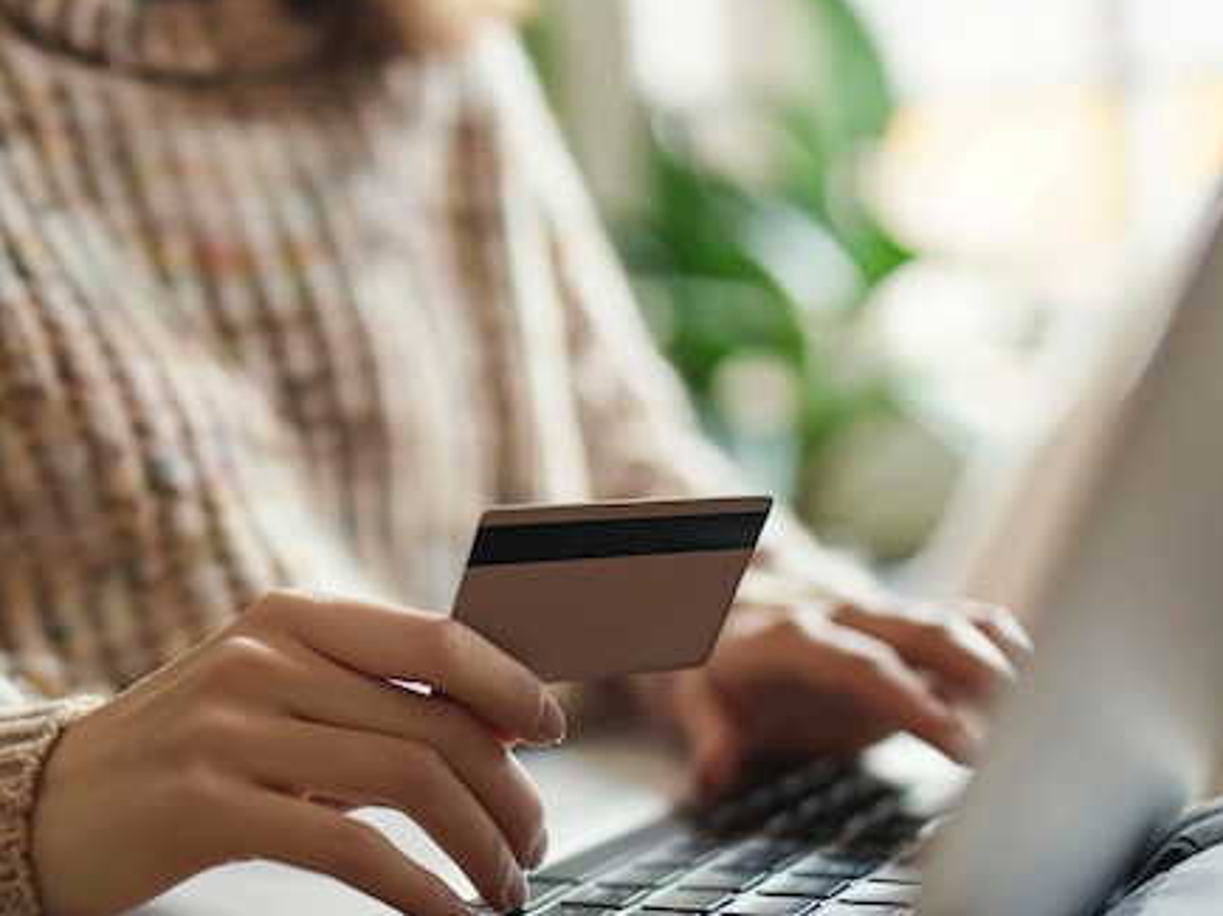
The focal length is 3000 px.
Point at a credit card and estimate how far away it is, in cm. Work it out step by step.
Location: (610, 582)
Opposite edges: (452, 607), (750, 559)
Apparent span = √((750 - 452)² + (607 - 559)²) = 302 px
True span ≈ 8.3 cm
Depth = focal length · true span / apparent span = 3000 · 8.3 / 302 = 82.5 cm
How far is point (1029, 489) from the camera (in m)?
1.266
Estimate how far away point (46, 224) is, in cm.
113.1
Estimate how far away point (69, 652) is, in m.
1.086
